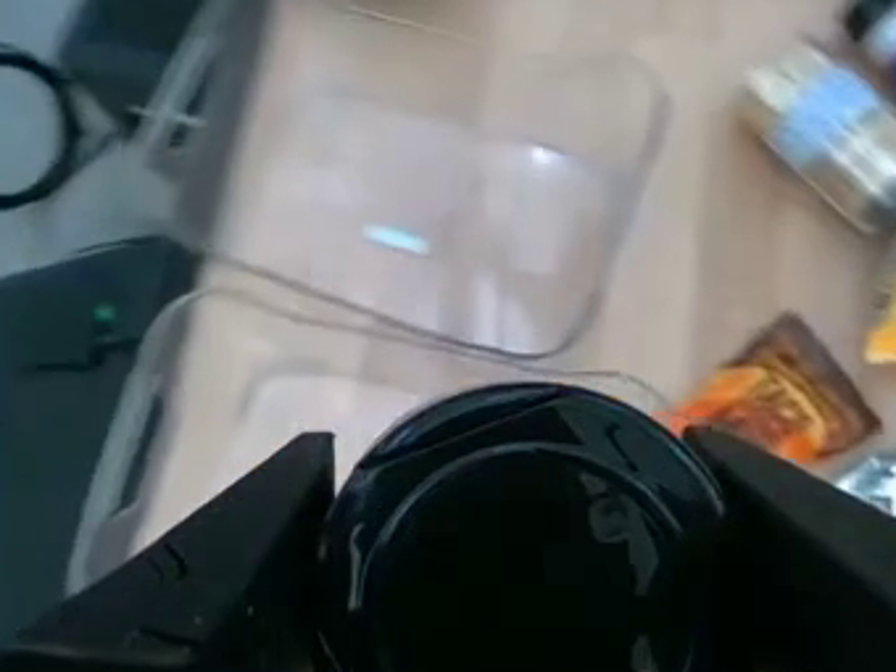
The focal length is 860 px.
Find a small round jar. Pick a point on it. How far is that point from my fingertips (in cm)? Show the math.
Where the fingertips would meet: pixel (502, 458), depth ≈ 11.0 cm
Small round jar: pixel (528, 591), depth ≈ 7.8 cm
Ahead = object depth − fingertip depth = 7.8 − 11.0 = -3.2 cm
Right of the fingertips ≈ 0.0 cm
Down from the fingertips ≈ 0.7 cm
Distance = √(ahead² + right² + down²) = √((-3.2)² + 0.0² + 0.7²) = 3.3 cm
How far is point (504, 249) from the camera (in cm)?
52.2
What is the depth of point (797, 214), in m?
0.509
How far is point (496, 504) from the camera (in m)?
0.081
